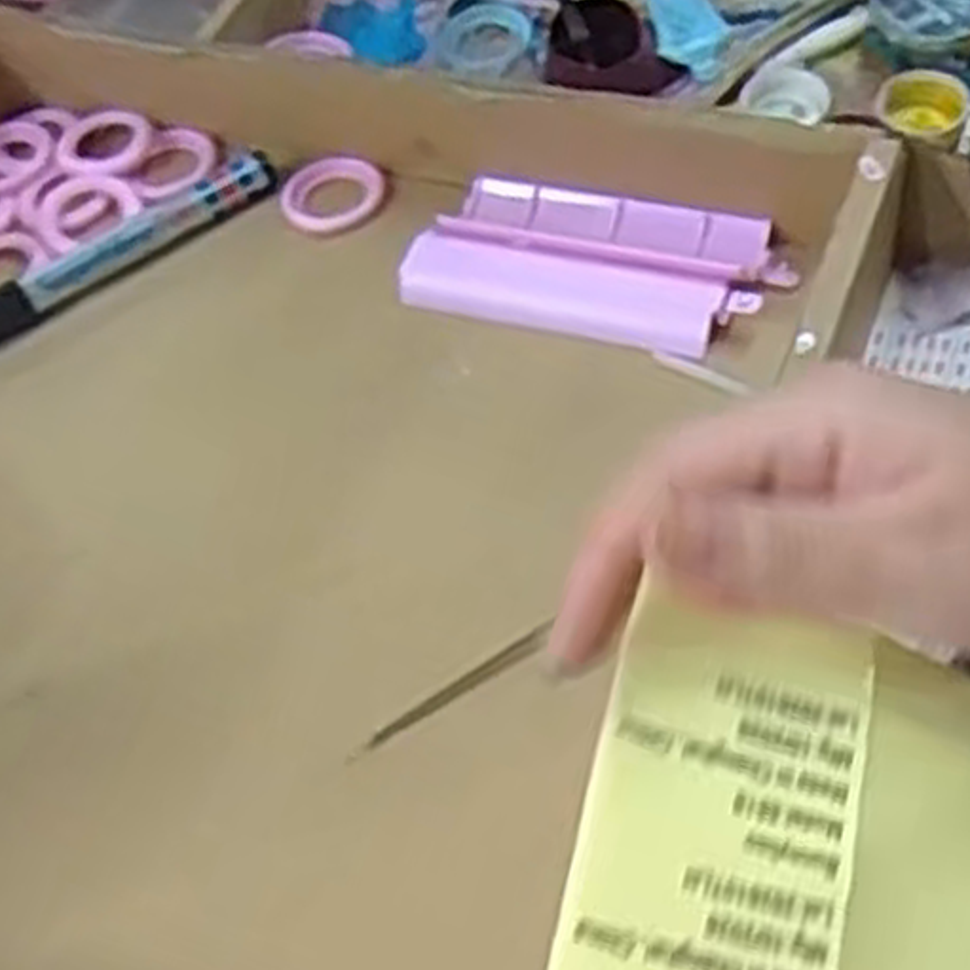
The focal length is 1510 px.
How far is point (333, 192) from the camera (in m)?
0.557
